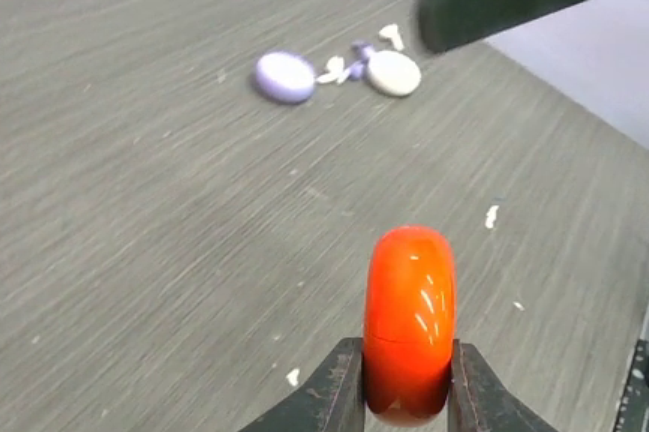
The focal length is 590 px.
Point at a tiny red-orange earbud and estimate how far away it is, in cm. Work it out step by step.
Position in the image: (411, 287)
Edge pixels: (402, 425), (416, 226)
Size in the image = sqrt((416 - 402)^2 + (425 - 226)^2) = 199 px
True size ≈ 4.6 cm
Distance = focal length * true size / size in the image = 590 * 4.6 / 199 = 13.6 cm
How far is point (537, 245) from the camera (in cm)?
49.1
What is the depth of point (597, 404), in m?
0.406
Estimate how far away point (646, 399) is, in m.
0.426
